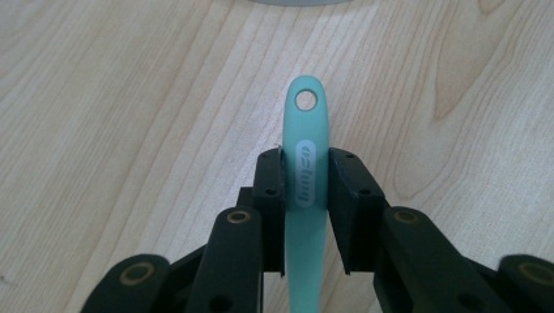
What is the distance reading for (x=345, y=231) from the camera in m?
0.083

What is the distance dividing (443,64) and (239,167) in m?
0.114

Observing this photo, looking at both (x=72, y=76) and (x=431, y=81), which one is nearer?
(x=431, y=81)

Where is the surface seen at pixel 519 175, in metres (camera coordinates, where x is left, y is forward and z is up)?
(-0.115, 0.133, -0.009)

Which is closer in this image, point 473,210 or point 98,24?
point 473,210

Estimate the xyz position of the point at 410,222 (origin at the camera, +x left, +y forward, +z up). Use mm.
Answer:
(-33, 70, -16)

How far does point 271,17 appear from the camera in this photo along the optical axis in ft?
0.487

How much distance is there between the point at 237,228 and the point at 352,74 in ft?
0.348

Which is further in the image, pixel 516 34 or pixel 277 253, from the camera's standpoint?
pixel 516 34

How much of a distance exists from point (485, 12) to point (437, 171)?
8.1 cm

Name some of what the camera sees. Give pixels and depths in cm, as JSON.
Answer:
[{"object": "teal handle", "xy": [305, 162], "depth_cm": 9.9}]

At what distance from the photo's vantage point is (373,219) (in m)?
0.077

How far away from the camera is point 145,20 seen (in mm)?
156

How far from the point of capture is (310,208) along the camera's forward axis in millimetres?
101

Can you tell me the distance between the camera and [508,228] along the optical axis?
133 mm

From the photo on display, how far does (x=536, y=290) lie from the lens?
5.3 cm

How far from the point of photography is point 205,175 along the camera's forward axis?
15.0cm
